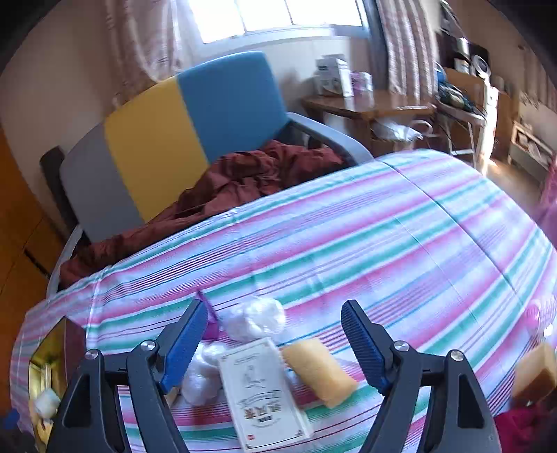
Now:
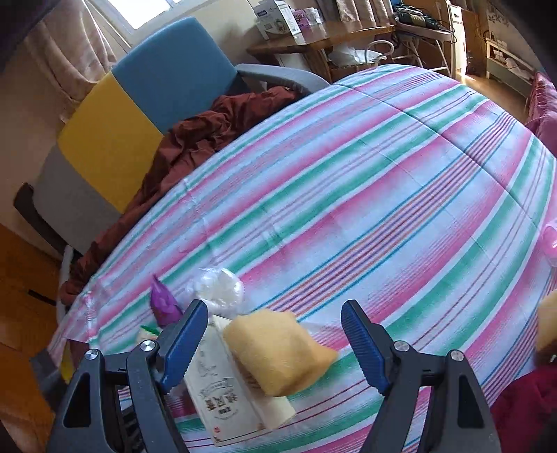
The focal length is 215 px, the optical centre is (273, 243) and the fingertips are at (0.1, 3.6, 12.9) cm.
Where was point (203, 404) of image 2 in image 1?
[241, 412]
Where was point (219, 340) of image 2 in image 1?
[270, 358]
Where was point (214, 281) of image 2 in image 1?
[265, 309]
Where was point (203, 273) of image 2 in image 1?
[254, 300]
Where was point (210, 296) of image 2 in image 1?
[258, 321]
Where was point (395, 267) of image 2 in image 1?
[409, 324]
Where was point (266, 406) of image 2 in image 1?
[304, 418]
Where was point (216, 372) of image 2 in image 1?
[263, 384]
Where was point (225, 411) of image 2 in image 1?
[265, 419]
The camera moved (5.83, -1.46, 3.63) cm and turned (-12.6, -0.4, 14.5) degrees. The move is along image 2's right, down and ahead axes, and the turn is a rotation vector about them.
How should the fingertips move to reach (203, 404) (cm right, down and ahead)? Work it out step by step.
In image 1: (241, 412)
Lens distortion: too large to triangulate
Depth ≈ 12.0 cm
Right of the camera ≈ -5.2 cm
Down from the camera ≈ 11.9 cm
From the fingertips = (right, down, depth) − fingertips = (-5.2, 11.9, 12.0) − (0.1, 3.6, 12.9) = (-5.3, 8.3, -0.9) cm
If I closed now, would that point be between the fingertips? no
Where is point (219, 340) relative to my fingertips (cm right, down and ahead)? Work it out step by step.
In image 1: (270, 358)
Lens distortion: too large to triangulate
Depth ≈ 14.1 cm
Right of the camera ≈ -4.0 cm
Down from the camera ≈ 7.0 cm
From the fingertips = (right, down, depth) − fingertips = (-4.0, 7.0, 14.1) − (0.1, 3.6, 12.9) = (-4.1, 3.4, 1.2) cm
If I closed now, would that point be between the fingertips? no
